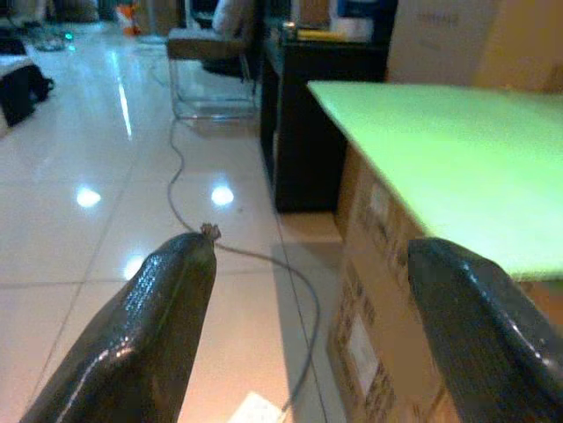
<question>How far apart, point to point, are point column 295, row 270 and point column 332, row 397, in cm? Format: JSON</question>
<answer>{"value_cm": 35.9}</answer>
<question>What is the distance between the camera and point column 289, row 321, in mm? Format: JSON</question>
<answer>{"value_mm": 869}</answer>
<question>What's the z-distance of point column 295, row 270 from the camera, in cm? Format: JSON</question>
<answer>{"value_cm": 100.6}</answer>
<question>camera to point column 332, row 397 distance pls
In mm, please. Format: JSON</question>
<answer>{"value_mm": 726}</answer>
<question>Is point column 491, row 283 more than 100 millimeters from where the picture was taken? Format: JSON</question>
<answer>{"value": false}</answer>
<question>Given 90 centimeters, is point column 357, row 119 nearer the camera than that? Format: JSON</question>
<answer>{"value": true}</answer>
